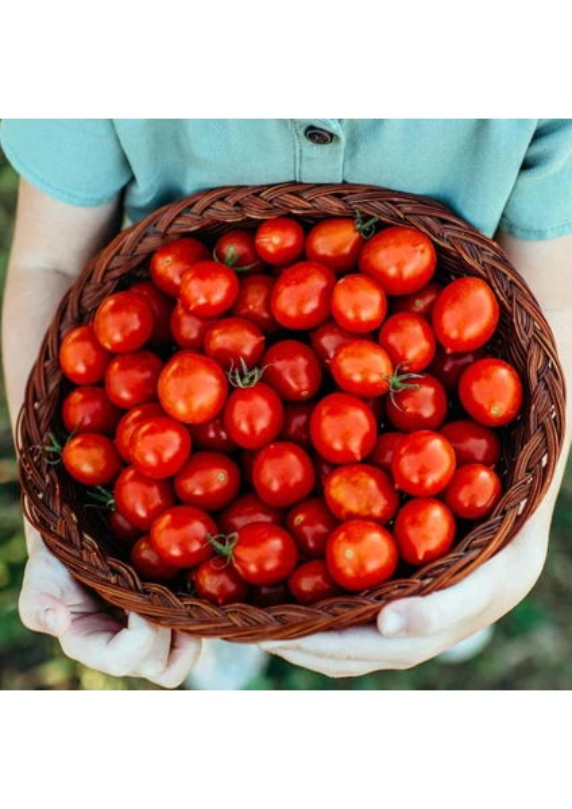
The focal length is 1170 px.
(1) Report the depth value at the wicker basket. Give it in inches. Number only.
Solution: 24.4
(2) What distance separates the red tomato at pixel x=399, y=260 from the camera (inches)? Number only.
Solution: 23.4
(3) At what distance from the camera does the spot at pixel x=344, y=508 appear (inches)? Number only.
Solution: 22.6
